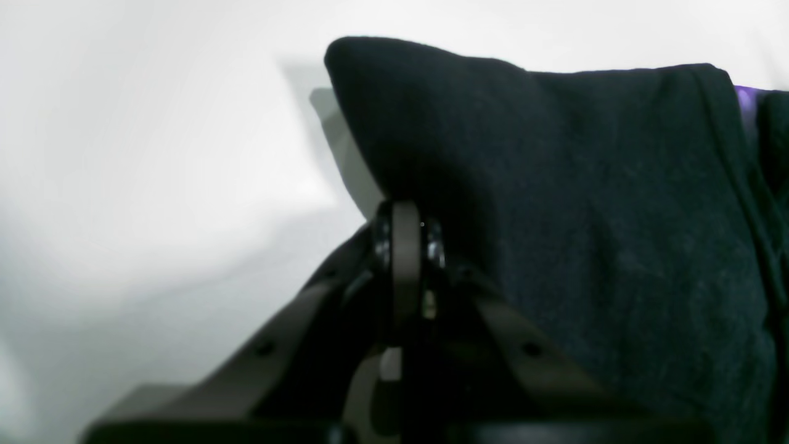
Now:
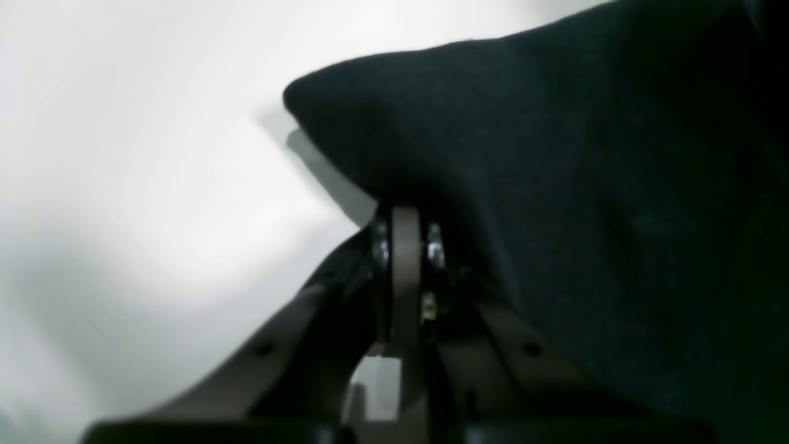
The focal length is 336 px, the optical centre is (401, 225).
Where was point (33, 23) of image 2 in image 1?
out of view
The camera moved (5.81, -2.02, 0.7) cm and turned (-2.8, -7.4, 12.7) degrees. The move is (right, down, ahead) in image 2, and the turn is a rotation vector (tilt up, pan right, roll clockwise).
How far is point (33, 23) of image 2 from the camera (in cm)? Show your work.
Same point in image 1: out of view, so can't triangulate
Depth by eye ~ 11.7 cm
